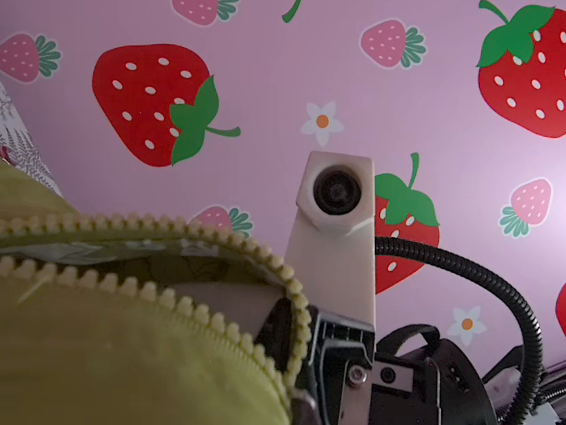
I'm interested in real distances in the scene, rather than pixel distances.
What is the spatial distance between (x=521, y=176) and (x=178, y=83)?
54.0 centimetres

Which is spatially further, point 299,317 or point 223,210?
point 223,210

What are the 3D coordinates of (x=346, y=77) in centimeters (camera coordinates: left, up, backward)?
(-9.4, 18.9, -67.3)

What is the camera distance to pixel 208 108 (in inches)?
26.72

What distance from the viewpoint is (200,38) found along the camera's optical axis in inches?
25.95

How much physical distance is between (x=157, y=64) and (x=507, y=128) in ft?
1.754

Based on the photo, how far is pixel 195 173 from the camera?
696 millimetres

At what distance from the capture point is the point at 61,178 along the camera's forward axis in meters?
0.691

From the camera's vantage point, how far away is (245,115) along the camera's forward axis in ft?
2.236

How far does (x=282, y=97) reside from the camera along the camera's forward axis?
677mm

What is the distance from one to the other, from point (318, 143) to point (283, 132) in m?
0.054

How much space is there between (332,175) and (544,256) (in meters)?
0.658

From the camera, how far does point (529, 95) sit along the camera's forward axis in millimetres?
683

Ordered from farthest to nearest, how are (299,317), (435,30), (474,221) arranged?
(474,221) > (435,30) > (299,317)

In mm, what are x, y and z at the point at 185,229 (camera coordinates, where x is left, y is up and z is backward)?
(22, -3, -107)

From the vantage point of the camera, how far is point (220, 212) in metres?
0.709

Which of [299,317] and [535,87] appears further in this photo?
[535,87]

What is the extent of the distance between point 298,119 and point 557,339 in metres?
0.544

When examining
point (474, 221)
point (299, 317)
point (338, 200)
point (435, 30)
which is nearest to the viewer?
point (299, 317)

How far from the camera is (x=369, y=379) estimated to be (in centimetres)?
17.6

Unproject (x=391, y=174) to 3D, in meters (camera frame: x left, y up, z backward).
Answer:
(-0.165, 0.056, -0.701)

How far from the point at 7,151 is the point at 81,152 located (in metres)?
0.135
